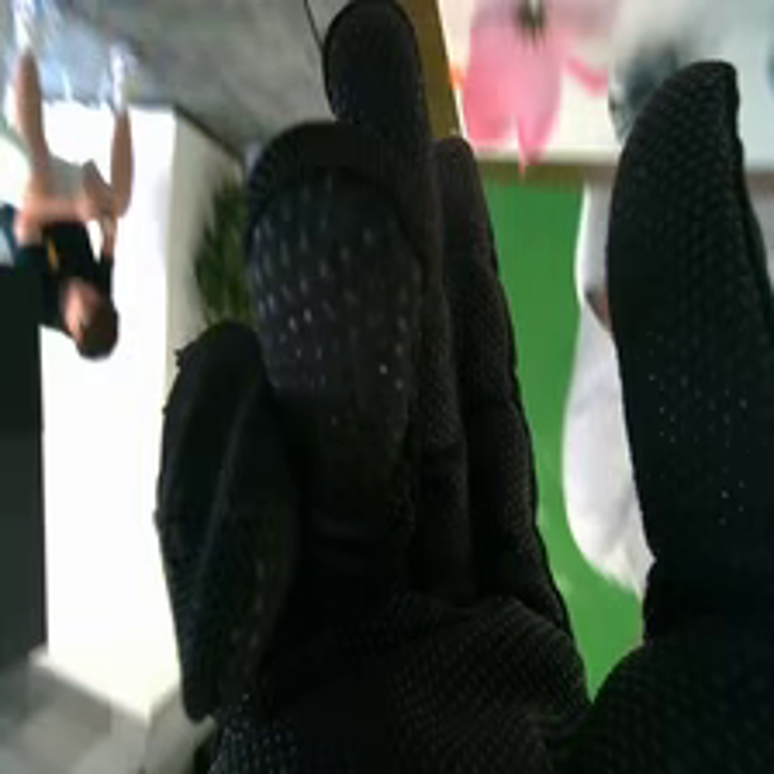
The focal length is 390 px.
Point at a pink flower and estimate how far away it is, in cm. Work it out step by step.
Location: (520, 50)
Opposite edges: (469, 70), (606, 87)
Size in pixels = √((606 − 469)² + (87 − 70)²) = 138 px
Actual size ≈ 7.8 cm
Depth = focal length × actual size ÷ size in pixels = 390 × 7.8 ÷ 138 = 22.0 cm
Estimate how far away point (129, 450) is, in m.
2.401
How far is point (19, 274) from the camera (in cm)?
60.9
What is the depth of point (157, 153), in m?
2.446
